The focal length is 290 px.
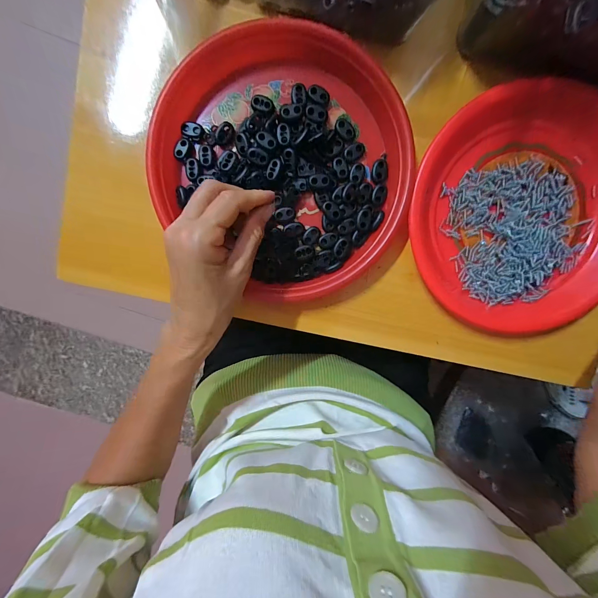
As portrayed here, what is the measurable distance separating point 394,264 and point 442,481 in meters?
0.20

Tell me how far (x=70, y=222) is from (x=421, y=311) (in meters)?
0.38

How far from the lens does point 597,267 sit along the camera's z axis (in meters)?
0.30

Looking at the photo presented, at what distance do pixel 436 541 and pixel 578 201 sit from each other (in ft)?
1.14

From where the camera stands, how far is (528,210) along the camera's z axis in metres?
0.29

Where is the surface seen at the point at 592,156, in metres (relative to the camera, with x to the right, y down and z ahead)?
(0.288, -0.140, 0.289)

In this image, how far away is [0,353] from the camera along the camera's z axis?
85.7 cm

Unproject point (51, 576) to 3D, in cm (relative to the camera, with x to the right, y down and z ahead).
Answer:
(-14.3, 16.0, 17.0)

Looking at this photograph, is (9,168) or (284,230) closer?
(284,230)

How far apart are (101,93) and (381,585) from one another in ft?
1.49

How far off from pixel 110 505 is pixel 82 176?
300 millimetres

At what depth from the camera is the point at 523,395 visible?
0.78 metres

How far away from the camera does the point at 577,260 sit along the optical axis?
0.31 metres

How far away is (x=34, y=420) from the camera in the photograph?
1552 mm

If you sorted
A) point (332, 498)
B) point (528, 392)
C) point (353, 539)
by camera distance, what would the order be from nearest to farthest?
point (353, 539) < point (332, 498) < point (528, 392)

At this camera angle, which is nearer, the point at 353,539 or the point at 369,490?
the point at 353,539

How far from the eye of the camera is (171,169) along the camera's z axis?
0.915 feet

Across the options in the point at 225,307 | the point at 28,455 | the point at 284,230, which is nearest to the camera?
the point at 225,307

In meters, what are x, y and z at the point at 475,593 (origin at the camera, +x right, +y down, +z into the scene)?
(0.090, 0.151, 0.150)

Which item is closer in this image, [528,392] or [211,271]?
[211,271]

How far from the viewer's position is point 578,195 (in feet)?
1.00

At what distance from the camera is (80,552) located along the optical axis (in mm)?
187

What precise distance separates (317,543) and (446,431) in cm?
77.8
